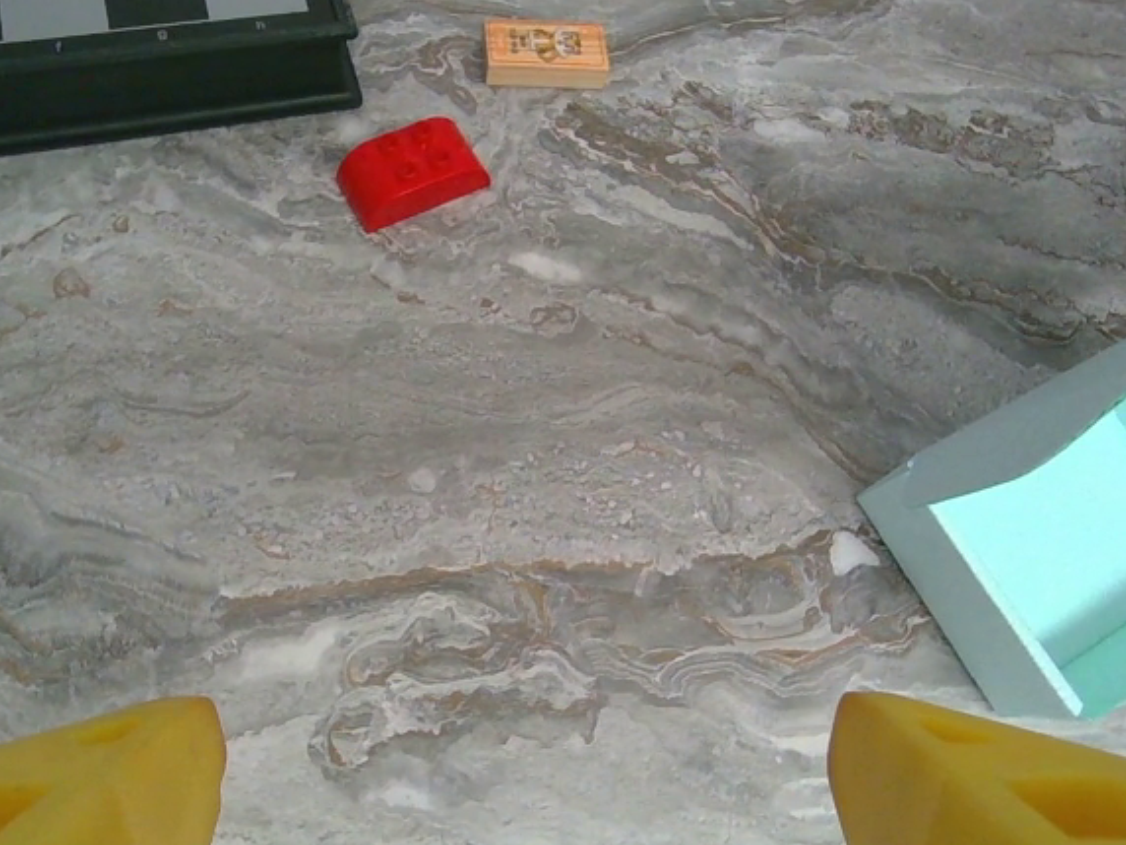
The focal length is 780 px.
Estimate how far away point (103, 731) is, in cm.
8.1
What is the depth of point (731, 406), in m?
0.338
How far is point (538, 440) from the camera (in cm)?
32.1
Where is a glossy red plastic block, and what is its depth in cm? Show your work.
Position in the image: (414, 168)
Edge pixels: (345, 196), (469, 147)
Apparent size = √((469 - 345)² + (196 - 147)²) = 133 px
Physical size ≈ 6.0 cm
Depth = focal length · physical size / apparent size = 780 · 6.0 / 133 = 35.2 cm
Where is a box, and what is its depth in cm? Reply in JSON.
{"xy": [1004, 522], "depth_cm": 33.2}
